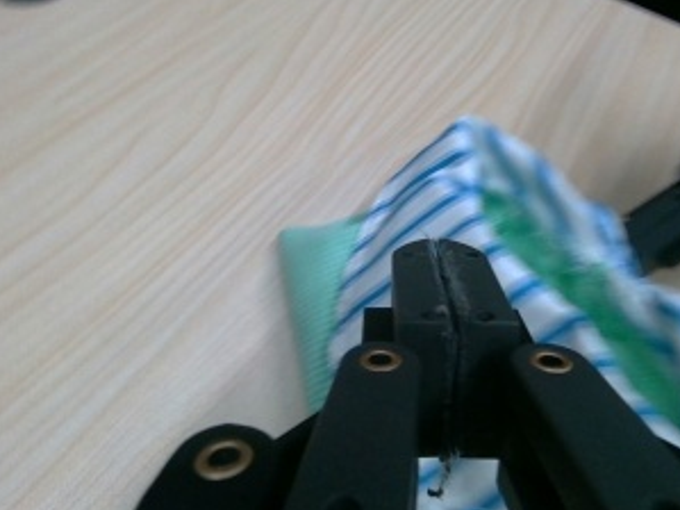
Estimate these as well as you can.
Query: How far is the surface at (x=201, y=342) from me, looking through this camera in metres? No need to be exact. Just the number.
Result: 0.19
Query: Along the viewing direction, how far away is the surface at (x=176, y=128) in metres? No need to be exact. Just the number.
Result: 0.25
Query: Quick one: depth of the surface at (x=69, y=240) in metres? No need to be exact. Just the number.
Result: 0.21
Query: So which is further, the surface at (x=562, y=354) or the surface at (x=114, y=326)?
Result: surface at (x=114, y=326)
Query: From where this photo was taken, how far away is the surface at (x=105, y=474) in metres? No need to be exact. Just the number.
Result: 0.17
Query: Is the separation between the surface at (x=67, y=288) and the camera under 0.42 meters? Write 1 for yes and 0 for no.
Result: 1
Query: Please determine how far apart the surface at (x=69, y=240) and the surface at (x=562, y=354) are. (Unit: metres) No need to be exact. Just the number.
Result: 0.20
